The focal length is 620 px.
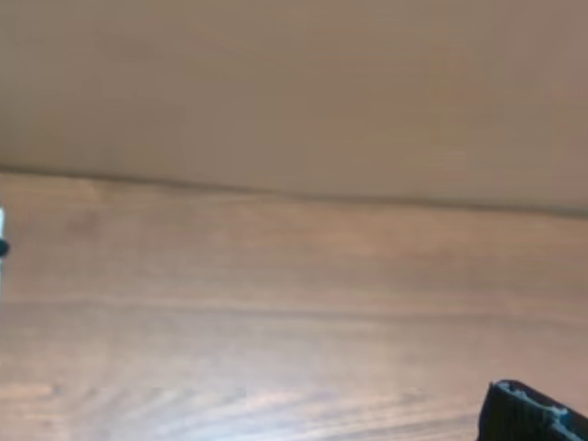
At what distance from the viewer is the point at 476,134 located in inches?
28.55

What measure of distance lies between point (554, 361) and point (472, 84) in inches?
13.19

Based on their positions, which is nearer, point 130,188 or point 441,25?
point 441,25

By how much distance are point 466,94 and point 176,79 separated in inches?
11.62

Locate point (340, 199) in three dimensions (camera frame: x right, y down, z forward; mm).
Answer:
(56, -28, 816)

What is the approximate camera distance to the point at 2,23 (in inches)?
19.52

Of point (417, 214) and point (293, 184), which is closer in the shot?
point (293, 184)

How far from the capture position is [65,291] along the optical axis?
625 millimetres

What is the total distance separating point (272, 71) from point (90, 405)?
36.0 centimetres

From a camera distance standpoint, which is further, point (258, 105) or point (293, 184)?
point (293, 184)

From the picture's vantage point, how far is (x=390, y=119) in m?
0.683

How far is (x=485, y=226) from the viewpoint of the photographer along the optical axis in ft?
2.836

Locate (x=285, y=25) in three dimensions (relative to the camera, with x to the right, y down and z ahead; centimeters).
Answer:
(-0.8, -17.1, 54.2)

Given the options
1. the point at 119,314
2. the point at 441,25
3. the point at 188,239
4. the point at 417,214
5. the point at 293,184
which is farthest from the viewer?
the point at 417,214

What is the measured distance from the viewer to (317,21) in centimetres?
54.5

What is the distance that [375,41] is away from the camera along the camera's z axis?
574 mm

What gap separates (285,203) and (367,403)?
256 mm

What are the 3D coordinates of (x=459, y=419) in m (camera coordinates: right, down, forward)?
(0.164, 0.202, 0.683)

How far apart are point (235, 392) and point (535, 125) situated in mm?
433

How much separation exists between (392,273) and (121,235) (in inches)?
12.69

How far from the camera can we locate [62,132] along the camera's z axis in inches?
25.06

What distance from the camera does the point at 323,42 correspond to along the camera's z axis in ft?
1.863

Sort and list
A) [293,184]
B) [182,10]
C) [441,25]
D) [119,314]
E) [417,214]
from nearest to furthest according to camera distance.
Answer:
[182,10]
[441,25]
[119,314]
[293,184]
[417,214]
